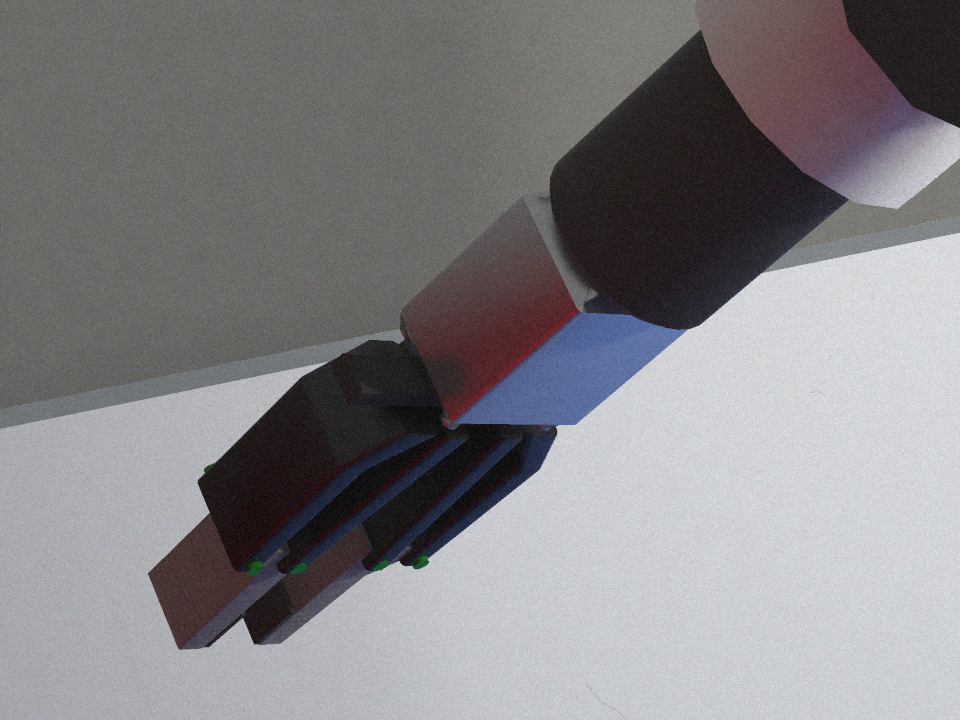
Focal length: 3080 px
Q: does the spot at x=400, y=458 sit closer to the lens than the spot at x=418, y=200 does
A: Yes
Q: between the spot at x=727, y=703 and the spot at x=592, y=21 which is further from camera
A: spot at x=592, y=21
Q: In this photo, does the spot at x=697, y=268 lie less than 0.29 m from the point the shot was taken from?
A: No
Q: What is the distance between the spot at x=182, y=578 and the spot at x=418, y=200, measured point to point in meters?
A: 2.22
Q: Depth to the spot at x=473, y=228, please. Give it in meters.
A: 3.04
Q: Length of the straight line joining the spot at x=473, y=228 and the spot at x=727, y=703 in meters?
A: 1.79
